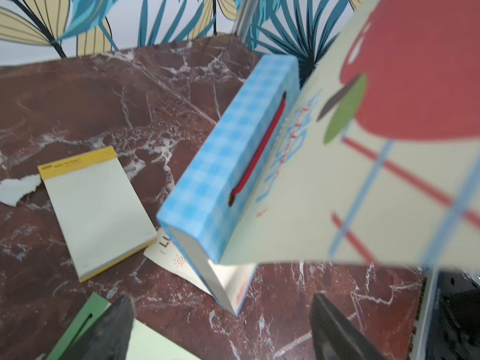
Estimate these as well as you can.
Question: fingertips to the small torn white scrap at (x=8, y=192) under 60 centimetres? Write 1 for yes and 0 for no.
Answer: 1

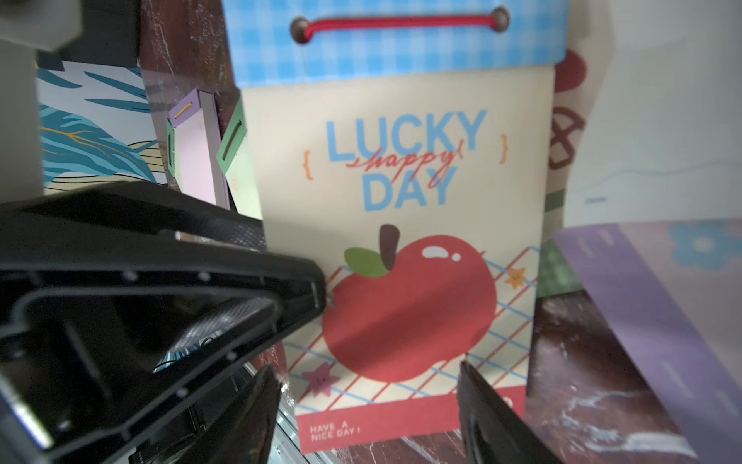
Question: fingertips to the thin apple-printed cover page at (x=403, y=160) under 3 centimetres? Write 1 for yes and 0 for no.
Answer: 0

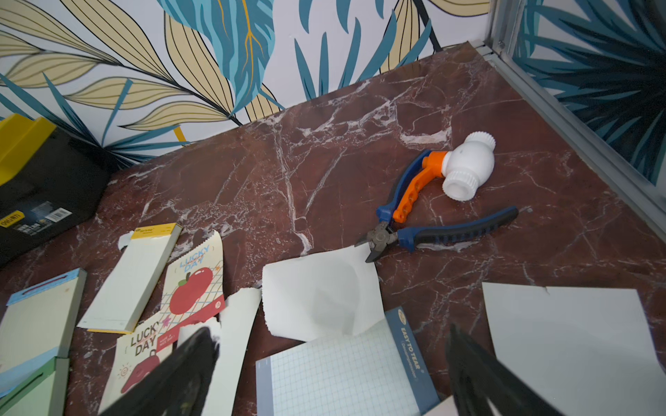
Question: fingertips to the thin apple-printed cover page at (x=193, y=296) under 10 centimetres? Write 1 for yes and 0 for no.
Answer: 0

